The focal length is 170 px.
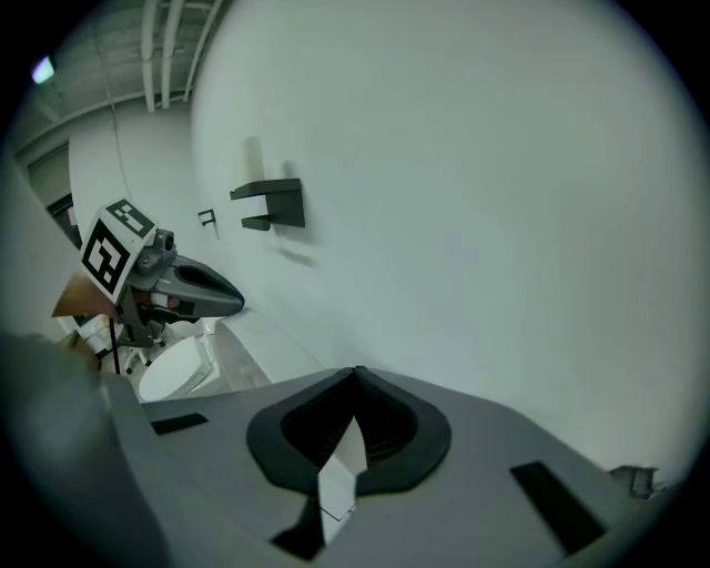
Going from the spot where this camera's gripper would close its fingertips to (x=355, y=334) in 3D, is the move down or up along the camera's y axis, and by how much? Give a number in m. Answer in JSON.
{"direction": "down", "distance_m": 0.053}

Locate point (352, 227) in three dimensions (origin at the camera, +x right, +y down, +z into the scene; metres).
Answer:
(-0.006, -0.094, 0.257)

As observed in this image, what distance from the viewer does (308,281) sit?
405 mm

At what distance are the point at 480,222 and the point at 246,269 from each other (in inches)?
35.80

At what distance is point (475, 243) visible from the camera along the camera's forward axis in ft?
0.523

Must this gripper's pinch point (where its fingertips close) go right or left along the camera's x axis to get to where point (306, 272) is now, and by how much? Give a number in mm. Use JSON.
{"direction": "left", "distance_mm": 112}

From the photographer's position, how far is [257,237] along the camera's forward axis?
513 mm

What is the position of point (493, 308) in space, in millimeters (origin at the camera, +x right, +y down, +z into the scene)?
(166, 26, 171)

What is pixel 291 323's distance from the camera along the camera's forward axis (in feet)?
2.046

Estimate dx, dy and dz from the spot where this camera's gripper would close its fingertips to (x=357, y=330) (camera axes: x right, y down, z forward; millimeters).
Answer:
(10, 39, 253)

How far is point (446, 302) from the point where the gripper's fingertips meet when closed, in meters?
0.168

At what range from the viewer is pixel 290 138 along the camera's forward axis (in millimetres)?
249

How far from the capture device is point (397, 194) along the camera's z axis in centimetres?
19.1

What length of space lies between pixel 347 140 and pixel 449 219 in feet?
0.582

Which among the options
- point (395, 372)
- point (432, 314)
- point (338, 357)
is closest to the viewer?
point (432, 314)

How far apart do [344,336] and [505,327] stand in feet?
1.081

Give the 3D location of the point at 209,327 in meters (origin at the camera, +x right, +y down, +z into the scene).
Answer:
(-0.653, 0.178, 0.597)

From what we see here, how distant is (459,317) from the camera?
20.5 centimetres

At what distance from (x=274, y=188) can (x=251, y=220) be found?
0.098 meters

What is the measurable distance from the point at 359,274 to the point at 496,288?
20.2 centimetres

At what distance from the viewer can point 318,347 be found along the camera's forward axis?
543mm

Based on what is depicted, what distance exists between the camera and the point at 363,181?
0.211 meters

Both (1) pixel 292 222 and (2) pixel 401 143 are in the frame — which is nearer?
(2) pixel 401 143

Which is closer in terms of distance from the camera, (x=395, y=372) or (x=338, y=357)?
(x=395, y=372)

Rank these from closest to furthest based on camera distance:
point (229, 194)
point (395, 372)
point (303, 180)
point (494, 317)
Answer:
point (494, 317)
point (303, 180)
point (395, 372)
point (229, 194)

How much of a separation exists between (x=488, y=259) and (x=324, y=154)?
0.275 meters

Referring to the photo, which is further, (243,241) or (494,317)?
(243,241)
